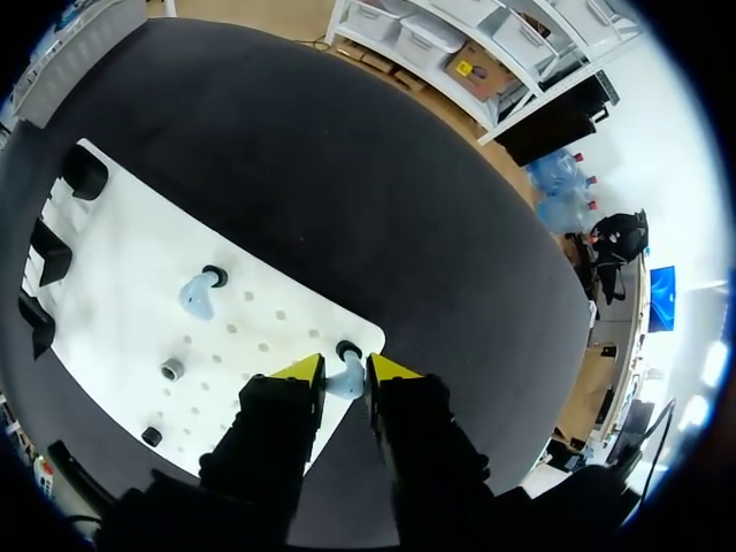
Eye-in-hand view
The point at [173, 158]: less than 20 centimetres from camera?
Yes

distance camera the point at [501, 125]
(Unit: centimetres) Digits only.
102.3

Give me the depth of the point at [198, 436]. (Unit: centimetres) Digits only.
9.8

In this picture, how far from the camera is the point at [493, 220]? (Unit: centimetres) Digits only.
17.7

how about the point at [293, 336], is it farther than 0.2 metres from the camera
No

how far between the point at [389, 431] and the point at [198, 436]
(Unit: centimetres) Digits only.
12.2

